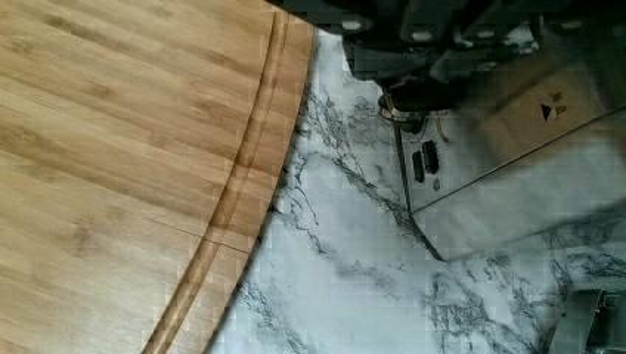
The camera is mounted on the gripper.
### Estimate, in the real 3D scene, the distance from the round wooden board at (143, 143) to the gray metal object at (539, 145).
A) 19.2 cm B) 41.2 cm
A

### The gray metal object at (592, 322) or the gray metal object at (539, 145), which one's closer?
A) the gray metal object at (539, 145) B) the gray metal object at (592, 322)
A

